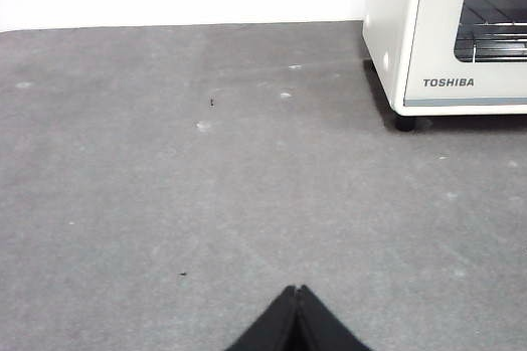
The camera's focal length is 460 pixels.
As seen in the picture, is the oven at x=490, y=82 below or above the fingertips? above
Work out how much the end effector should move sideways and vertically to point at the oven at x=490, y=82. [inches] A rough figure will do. right: 6 inches, up: 1 inch
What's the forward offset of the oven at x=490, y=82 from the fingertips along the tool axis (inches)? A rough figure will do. approx. 11 inches
